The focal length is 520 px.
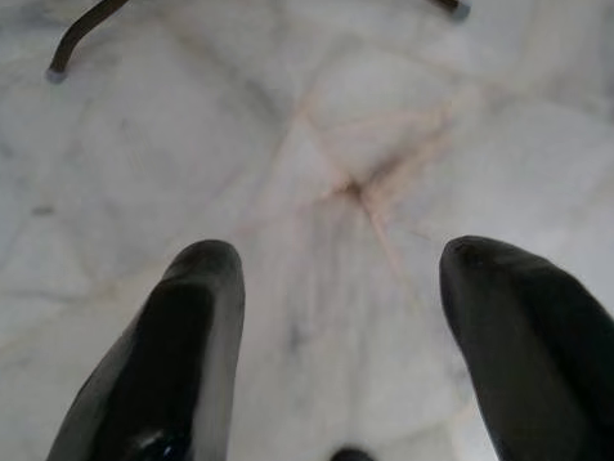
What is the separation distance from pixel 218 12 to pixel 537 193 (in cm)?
55.7

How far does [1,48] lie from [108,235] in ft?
1.298

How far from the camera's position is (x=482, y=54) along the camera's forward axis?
0.771 m

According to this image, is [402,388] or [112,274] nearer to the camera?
[402,388]

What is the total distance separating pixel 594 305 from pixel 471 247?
0.085 feet

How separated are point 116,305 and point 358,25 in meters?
0.549

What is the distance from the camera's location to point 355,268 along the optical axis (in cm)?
68.9

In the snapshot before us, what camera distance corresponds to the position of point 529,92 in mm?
746

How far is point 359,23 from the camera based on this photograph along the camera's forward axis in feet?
2.628

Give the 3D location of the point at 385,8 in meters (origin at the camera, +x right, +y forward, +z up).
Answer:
(0.120, 0.805, 0.341)

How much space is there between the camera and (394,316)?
668mm

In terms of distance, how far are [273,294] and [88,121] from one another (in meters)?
0.415

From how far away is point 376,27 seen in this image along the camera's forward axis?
796 millimetres

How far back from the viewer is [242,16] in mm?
830

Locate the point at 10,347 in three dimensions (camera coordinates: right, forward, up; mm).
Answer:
(-427, 736, -168)

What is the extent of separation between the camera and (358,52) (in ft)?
2.578

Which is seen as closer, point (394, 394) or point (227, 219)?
point (394, 394)

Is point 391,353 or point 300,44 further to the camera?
point 300,44

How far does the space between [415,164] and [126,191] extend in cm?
42.4

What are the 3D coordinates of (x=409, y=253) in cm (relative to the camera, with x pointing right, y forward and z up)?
(13.3, 68.7, -3.0)

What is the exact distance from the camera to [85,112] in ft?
2.685
